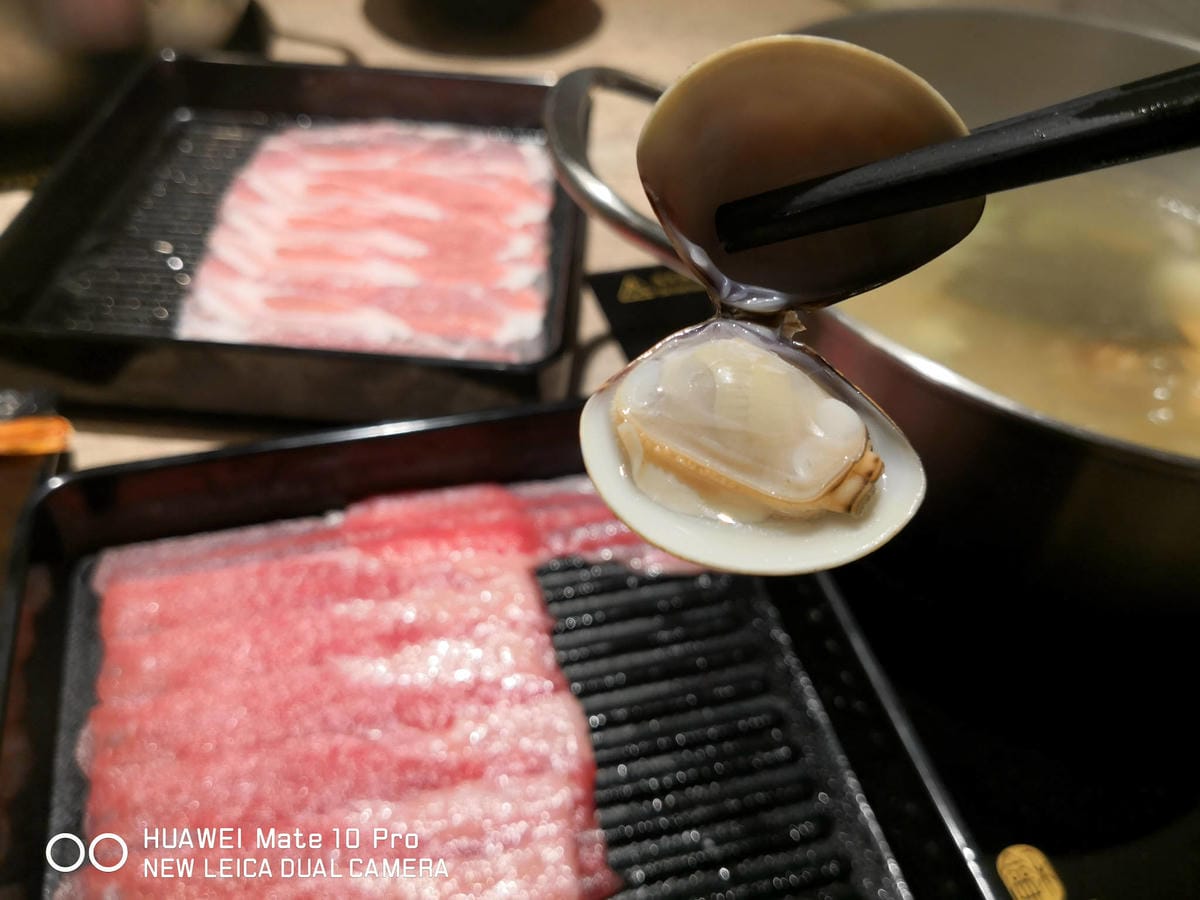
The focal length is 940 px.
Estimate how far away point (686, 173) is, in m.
0.115
